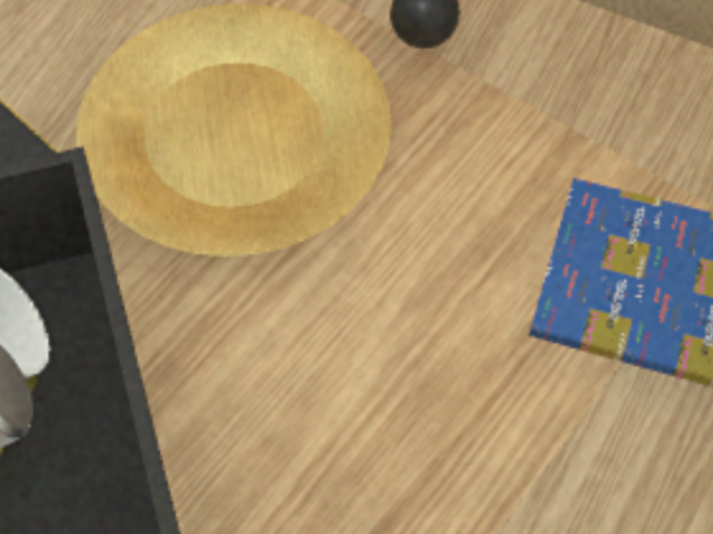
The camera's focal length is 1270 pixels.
Looking at this photo, is point [169, 128] or point [72, 443] farther from where the picture was taken? -> Point [169, 128]
How far is the book seen at [693, 296] from where the picture was taken? Measure in millimeters. -> 944 millimetres
Which is the more faraway one, point [357, 451] or point [210, 1]? -> Point [210, 1]
What depth would a depth sensor at the camera report for point [255, 489]? Measure in millimeters. -> 867 millimetres
How far from the camera would you say point [592, 311] is? Measure in millimeters. -> 935 millimetres
Kindly provide the distance between point [169, 128] and the book seen at [693, 296]. Measure in millimeters. -> 420 millimetres
Could you estimate how far point [204, 181] is from the camera? Measure in millimeters. -> 994 millimetres
